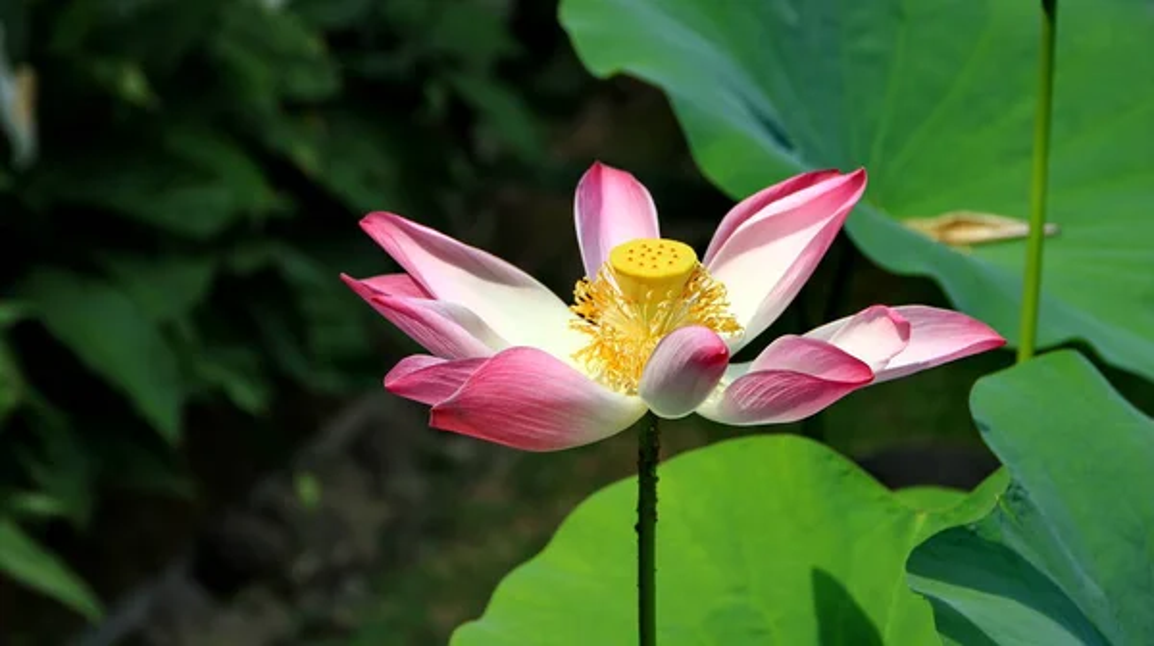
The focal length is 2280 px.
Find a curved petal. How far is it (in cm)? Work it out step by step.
Pixel: (477, 285)
Edges: (364, 218), (579, 345)
Size in pixels = sqrt((579 - 364)^2 + (345 - 218)^2) = 250 px
Actual size: about 8.1 cm
Depth = focal length * actual size / size in pixels = 2280 * 8.1 / 250 = 73.9 cm
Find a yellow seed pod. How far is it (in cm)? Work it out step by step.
Pixel: (652, 268)
Edges: (614, 272), (697, 262)
Size in pixels = sqrt((697 - 614)^2 + (272 - 262)^2) = 84 px
Actual size: about 2.6 cm
Depth = focal length * actual size / size in pixels = 2280 * 2.6 / 84 = 70.6 cm
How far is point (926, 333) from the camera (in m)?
0.68
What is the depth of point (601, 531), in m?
0.85
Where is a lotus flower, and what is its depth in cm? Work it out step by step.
Pixel: (643, 320)
Edges: (349, 285), (1001, 337)
Size in pixels = sqrt((1001 - 349)^2 + (337 - 285)^2) = 654 px
Actual size: about 20.2 cm
Depth = focal length * actual size / size in pixels = 2280 * 20.2 / 654 = 70.4 cm
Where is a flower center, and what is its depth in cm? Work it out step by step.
Pixel: (643, 308)
Edges: (574, 356), (704, 268)
Size in pixels = sqrt((704 - 574)^2 + (356 - 268)^2) = 157 px
Actual size: about 5.0 cm
Depth = focal length * actual size / size in pixels = 2280 * 5.0 / 157 = 72.6 cm
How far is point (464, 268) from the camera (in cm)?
73.5
